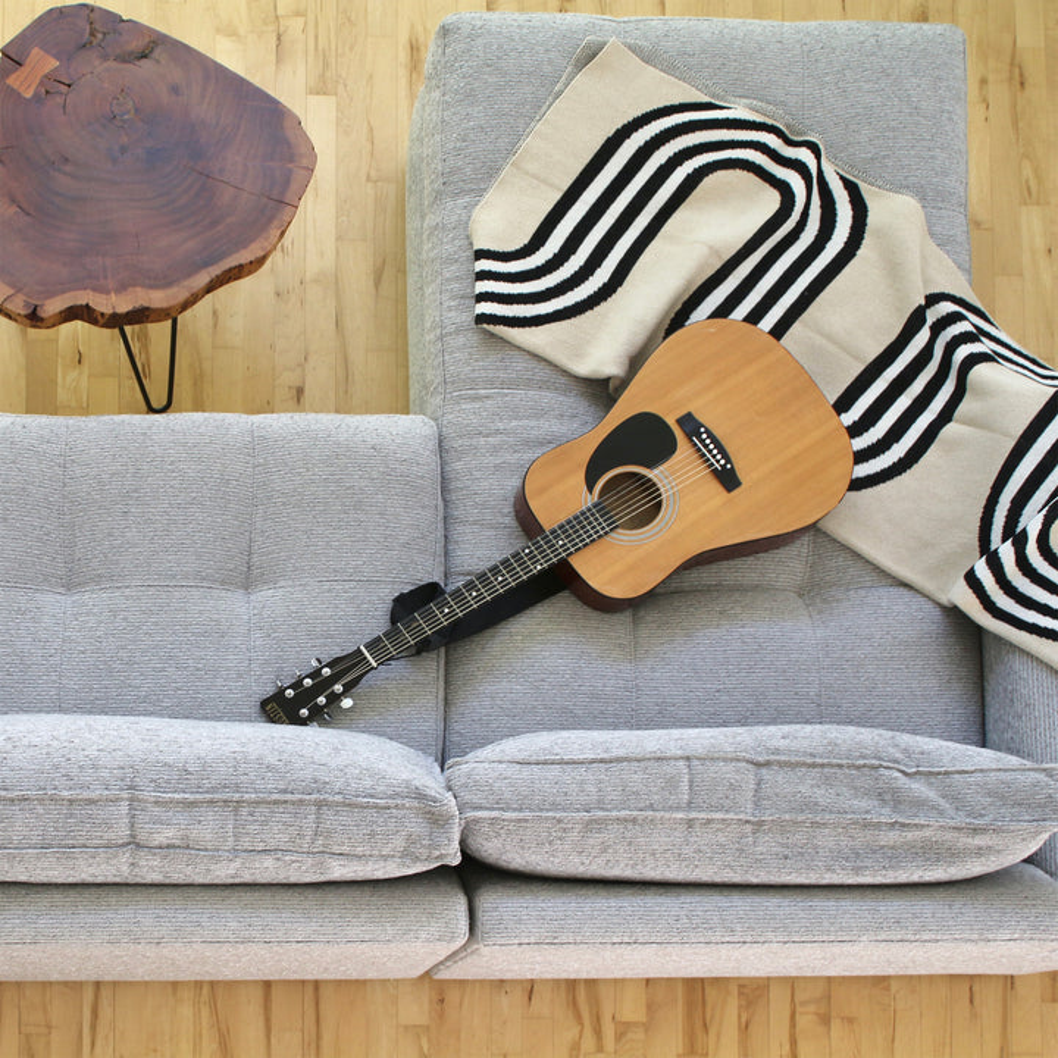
Width of the guitar fretboard @ [488, 585] please.
Roughly 0.05 m
Which is larger when measured along its greatest length, the guitar fretboard @ [488, 585] or the acoustic guitar @ [645, 492]?
The acoustic guitar
What length does the guitar bridge @ [710, 450] have?
Roughly 0.14 m
